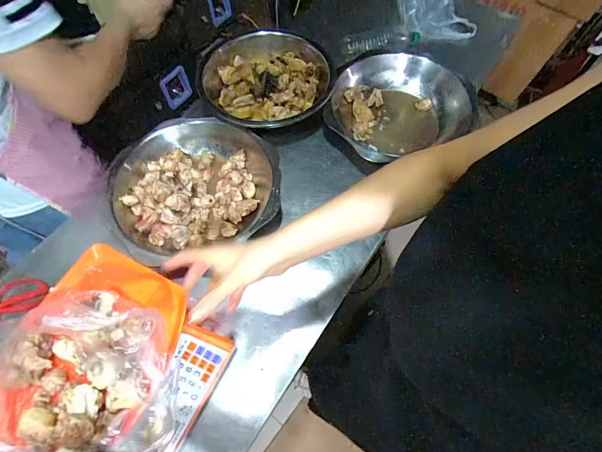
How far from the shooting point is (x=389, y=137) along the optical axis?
0.833 m

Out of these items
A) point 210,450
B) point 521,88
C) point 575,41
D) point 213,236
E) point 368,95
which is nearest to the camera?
point 210,450

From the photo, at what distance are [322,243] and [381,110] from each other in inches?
24.01

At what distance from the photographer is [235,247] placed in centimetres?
37.6

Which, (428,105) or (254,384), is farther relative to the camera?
(428,105)

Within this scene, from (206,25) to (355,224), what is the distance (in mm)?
2071

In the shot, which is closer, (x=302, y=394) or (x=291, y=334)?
(x=291, y=334)

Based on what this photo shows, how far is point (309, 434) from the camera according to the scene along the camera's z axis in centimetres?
129.1

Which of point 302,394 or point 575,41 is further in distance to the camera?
point 575,41

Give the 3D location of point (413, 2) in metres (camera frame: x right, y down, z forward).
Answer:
(0.355, -0.702, 1.024)

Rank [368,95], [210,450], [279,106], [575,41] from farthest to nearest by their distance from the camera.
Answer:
[575,41] → [368,95] → [279,106] → [210,450]

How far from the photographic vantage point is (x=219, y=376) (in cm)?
56.2

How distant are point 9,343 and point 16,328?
0.83 inches

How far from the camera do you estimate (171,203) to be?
2.201 ft

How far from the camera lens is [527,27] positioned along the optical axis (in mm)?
1415

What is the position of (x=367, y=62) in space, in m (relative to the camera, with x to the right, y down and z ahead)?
(0.178, -0.436, 0.866)

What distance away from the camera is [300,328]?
2.025ft

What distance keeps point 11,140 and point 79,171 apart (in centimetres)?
14.0

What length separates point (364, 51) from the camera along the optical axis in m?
0.889

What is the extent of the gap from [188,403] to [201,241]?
0.297m

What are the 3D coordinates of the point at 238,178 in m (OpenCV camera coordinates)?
(-0.138, -0.106, 0.720)

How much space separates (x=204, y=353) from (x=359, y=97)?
0.712 metres

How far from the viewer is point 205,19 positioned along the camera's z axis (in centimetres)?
190.6
